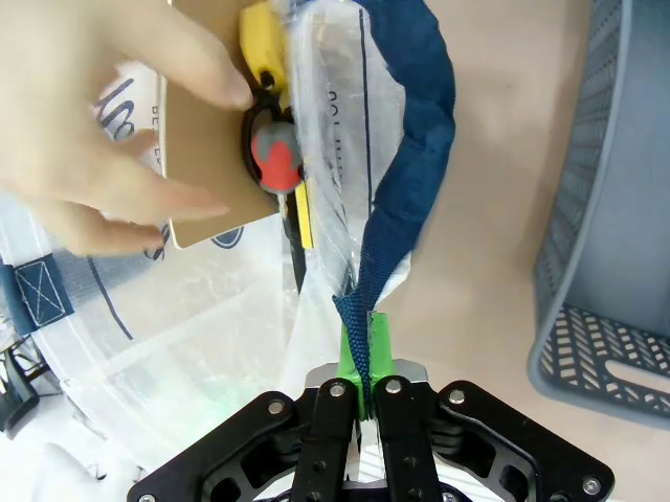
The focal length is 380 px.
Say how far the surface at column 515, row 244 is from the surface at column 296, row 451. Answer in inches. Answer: 10.3 in
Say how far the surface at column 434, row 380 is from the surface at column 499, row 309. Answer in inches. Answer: 3.7 in
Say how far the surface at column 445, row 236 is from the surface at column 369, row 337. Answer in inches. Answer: 8.0 in
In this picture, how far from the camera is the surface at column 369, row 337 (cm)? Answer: 13.2 cm
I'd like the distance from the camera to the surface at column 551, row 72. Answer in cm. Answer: 25.0 cm
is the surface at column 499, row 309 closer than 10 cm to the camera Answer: no
